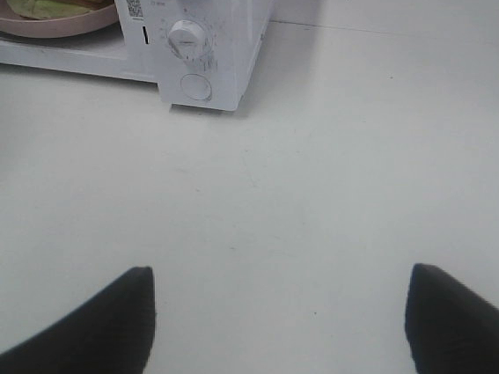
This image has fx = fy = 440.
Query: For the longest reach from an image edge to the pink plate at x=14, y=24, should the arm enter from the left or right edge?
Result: Right.
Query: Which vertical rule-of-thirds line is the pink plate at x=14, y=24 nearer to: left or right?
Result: Left.
